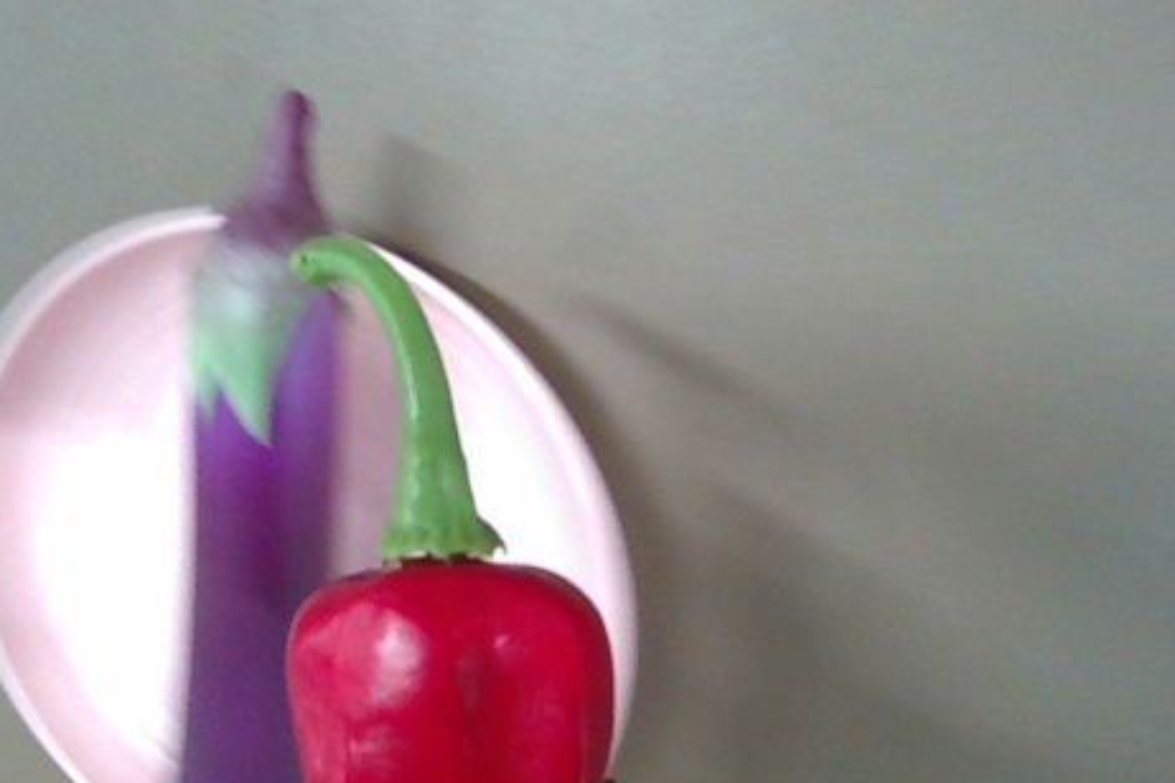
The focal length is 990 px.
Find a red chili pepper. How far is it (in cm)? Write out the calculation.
Location: (456, 756)
Endpoints: (288, 667), (611, 667)
Span in pixels = 611 − 288 = 323 px
True span ≈ 4.1 cm
Depth = focal length × true span ÷ span in pixels = 990 × 4.1 ÷ 323 = 12.6 cm
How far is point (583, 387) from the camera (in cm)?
24.7
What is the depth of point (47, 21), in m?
0.262
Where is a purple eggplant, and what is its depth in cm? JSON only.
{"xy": [258, 616], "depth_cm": 17.8}
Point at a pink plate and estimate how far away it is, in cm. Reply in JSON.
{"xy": [39, 537], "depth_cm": 28.2}
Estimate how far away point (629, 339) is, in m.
0.241
